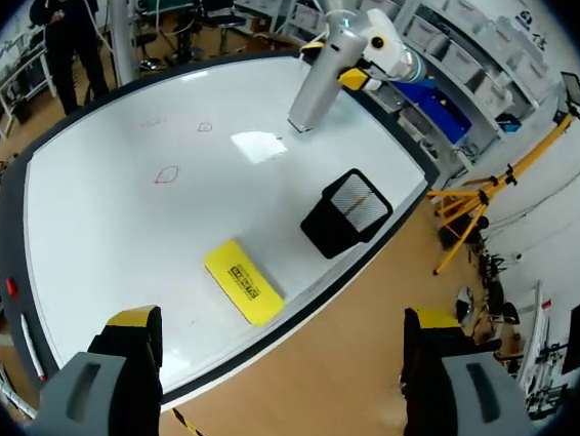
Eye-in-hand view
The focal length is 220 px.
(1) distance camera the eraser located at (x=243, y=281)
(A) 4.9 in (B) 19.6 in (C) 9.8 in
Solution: C
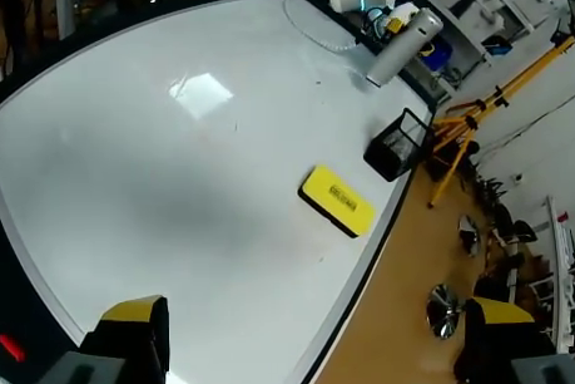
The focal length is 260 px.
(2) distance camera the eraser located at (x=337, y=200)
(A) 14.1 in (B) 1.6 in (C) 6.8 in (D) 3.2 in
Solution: A
